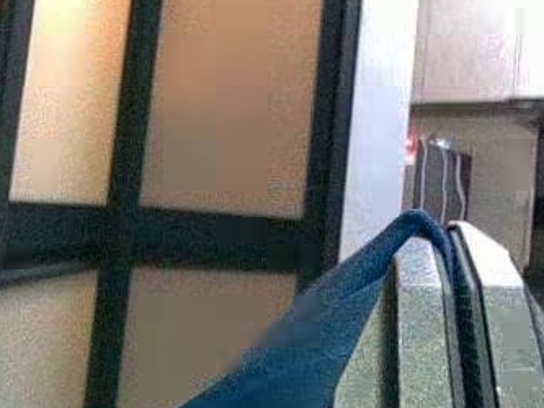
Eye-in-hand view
Does pixel x=392, y=57 lie beyond 80 centimetres of the camera?
[A] No
[B] Yes
Answer: B
Estimate the distance from the camera to pixel x=35, y=35.
[A] 125.8 centimetres
[B] 48.5 centimetres
[C] 78.1 centimetres
[D] 30.1 centimetres
Answer: C
Depth reading at pixel x=133, y=332?
[A] 48.4 centimetres
[B] 96.6 centimetres
Answer: B
What is the direct line distance between pixel x=35, y=35 and pixel x=507, y=301?
[A] 291.7 centimetres
[B] 78.5 centimetres
[C] 151.3 centimetres
Answer: B
which one closer to camera, pixel x=486, y=354 or pixel x=123, y=399?
[A] pixel x=486, y=354
[B] pixel x=123, y=399
Answer: A
Pixel x=165, y=30 — depth?
[A] 50.4 centimetres
[B] 26.7 centimetres
[C] 14.2 centimetres
[D] 94.9 centimetres
Answer: D
